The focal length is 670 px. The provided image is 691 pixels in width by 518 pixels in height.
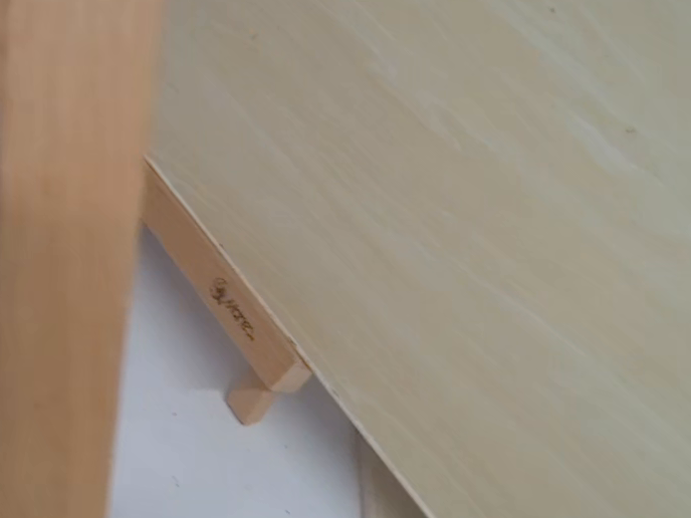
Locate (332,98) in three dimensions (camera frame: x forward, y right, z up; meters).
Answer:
(0.314, -0.008, 0.067)

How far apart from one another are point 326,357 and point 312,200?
0.222 ft

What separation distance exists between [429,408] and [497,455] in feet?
0.104

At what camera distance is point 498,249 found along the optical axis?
29.6cm

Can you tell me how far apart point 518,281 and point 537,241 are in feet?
0.055

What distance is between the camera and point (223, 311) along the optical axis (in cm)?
32.4

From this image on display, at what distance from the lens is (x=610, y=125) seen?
0.290 metres

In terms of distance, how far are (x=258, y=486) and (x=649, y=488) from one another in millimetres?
165

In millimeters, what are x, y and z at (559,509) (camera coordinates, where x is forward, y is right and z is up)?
(287, 83, -95)

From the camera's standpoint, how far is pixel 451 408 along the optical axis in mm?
297

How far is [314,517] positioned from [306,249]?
0.415 ft

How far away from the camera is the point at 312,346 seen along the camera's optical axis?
310 mm

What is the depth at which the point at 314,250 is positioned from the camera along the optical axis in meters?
0.312

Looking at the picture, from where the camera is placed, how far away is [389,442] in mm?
302

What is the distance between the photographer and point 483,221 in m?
0.298

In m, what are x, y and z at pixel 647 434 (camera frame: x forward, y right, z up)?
(0.282, 0.112, -0.064)

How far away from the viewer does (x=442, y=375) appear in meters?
0.298

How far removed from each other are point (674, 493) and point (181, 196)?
0.237 metres
